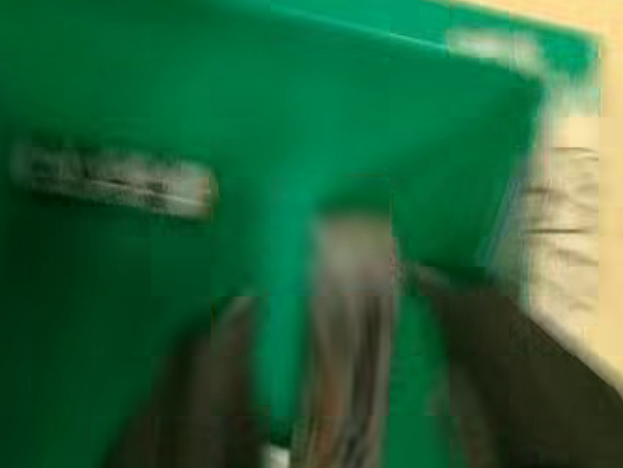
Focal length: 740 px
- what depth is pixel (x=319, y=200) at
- 19.5 centimetres
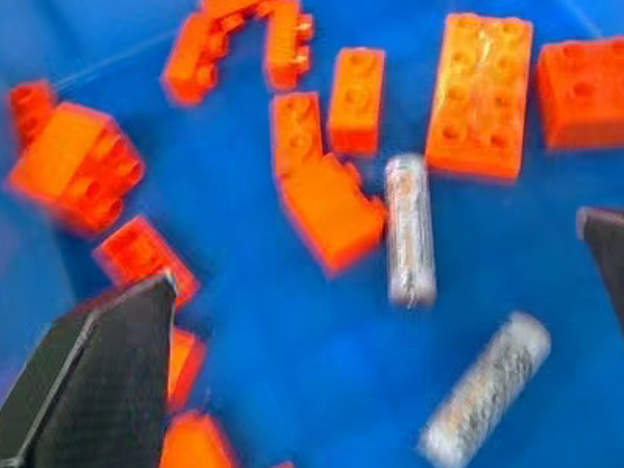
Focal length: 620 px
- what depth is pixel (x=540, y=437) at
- 17.6 centimetres
